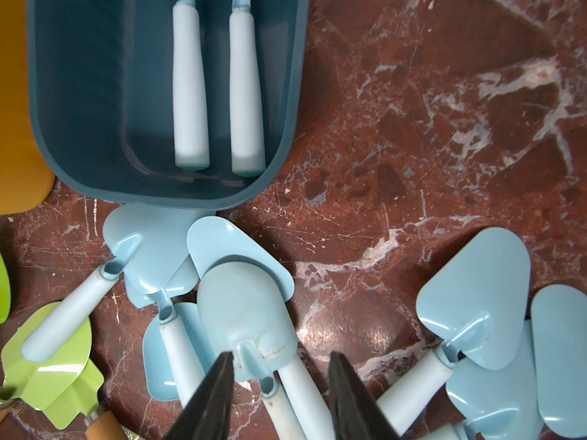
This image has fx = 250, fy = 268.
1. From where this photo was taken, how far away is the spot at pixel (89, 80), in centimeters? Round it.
I'd say 17 centimeters.
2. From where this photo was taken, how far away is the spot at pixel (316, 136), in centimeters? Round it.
I'd say 20 centimeters.
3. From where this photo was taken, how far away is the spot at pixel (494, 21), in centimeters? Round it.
I'd say 18 centimeters.
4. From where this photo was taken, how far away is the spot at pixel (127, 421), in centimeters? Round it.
I'd say 23 centimeters.
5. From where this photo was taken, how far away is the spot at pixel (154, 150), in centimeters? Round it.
I'd say 20 centimeters.
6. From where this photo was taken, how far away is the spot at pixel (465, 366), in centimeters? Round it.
I'd say 18 centimeters.
